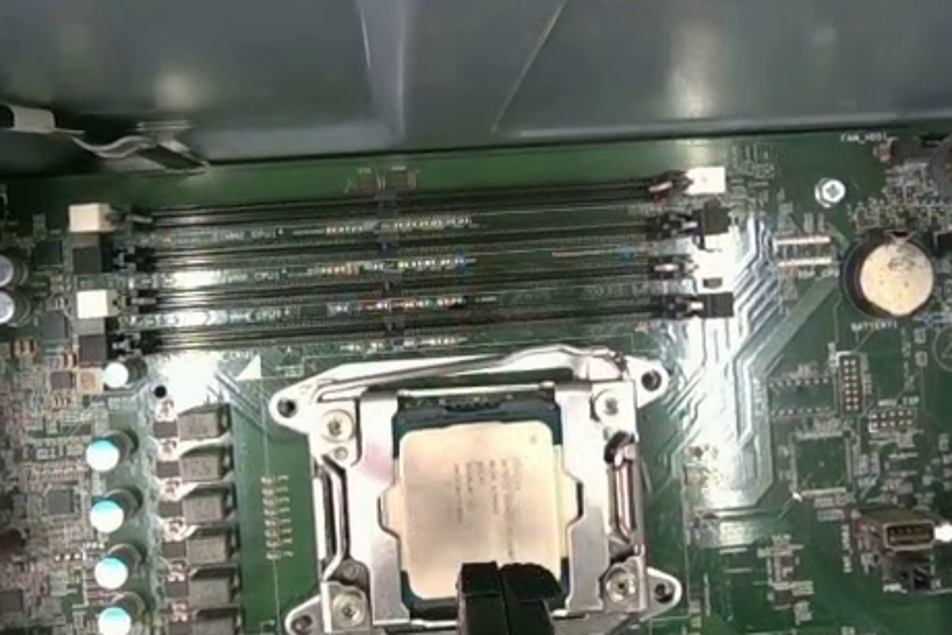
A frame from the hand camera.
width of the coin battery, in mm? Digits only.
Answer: 24
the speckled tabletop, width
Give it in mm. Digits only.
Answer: no speckled tabletop visible
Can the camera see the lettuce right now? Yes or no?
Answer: no
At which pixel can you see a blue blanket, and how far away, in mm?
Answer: not in the image
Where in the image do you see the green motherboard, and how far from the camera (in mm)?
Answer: (787, 466), 217 mm
